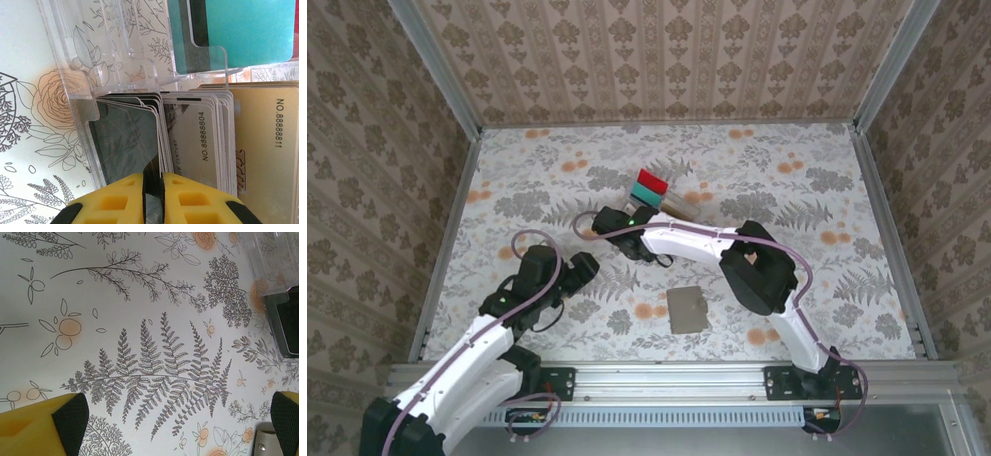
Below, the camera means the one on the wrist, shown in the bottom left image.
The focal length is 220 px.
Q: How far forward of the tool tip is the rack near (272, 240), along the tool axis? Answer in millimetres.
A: 225 millimetres
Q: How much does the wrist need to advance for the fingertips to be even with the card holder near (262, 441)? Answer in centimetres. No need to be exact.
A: 9 centimetres
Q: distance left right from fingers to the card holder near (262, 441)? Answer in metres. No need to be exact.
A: right by 0.10 metres
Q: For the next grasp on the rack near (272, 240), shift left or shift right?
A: right
